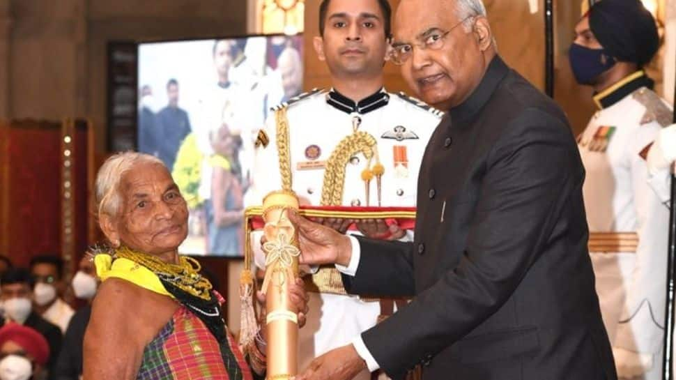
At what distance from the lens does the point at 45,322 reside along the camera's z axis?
392 inches

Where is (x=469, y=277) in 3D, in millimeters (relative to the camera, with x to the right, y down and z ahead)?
(317, 212, 3529)

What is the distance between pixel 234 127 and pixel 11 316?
2.02 metres

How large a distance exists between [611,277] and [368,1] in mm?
1933

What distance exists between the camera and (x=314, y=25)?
694 centimetres

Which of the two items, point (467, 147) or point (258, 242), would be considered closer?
point (467, 147)

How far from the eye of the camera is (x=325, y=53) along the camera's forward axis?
544 cm

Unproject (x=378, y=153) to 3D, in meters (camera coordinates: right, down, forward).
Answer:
(0.15, -0.13, 5.32)

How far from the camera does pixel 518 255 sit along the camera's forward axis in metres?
3.50

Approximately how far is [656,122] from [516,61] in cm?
147

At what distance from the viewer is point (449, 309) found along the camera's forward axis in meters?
3.53

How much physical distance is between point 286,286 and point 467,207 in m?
0.51

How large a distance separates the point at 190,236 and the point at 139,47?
1.55 m

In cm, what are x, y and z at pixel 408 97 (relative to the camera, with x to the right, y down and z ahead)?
(26, -35, 548)

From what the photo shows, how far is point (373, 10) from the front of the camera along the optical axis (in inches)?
211

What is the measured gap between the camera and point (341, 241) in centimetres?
418

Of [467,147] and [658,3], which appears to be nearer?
[467,147]

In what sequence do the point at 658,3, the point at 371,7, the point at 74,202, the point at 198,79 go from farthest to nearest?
the point at 74,202 → the point at 198,79 → the point at 658,3 → the point at 371,7

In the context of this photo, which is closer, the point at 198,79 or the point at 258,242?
the point at 258,242

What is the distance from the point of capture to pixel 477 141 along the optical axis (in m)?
3.68

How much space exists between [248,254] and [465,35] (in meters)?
1.64

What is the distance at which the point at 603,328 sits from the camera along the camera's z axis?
3672 millimetres

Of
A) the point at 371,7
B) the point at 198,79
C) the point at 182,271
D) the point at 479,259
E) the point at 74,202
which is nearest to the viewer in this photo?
the point at 479,259
